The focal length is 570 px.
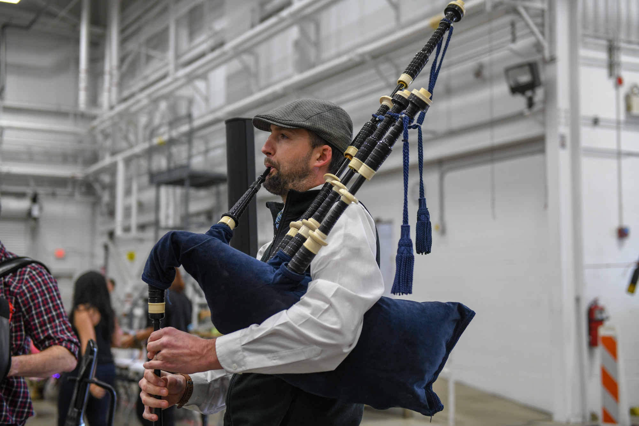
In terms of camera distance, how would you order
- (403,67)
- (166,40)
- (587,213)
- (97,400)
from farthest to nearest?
(166,40)
(403,67)
(587,213)
(97,400)

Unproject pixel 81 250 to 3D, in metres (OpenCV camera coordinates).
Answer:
(-5.92, 0.93, 14.22)

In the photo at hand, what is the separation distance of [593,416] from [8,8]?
11.0m

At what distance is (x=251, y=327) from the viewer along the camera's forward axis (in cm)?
104

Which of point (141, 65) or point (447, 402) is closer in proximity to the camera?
point (447, 402)

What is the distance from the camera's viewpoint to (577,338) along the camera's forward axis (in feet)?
17.1

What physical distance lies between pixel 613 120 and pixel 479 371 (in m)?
2.97

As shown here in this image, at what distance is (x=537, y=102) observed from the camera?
18.1 ft

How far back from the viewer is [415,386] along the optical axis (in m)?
1.10

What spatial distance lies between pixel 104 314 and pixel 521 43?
15.1 ft

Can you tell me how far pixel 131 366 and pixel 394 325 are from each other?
455 cm

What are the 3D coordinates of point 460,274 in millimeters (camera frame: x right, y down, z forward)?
(1606, 706, 6496)

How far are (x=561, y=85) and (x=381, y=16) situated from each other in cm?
260

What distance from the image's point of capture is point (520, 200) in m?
5.84

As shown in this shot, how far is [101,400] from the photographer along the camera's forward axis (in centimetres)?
346

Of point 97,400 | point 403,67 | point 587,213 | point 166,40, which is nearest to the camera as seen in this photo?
point 97,400

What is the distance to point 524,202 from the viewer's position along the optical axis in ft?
19.0

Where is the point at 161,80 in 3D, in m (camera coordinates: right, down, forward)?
(-3.23, -2.70, 11.66)

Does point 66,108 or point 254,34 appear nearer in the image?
point 254,34

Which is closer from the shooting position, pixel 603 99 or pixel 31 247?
pixel 603 99

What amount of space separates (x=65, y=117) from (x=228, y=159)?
509 inches

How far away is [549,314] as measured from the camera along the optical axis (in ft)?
17.9

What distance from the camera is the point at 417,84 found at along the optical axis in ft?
21.6
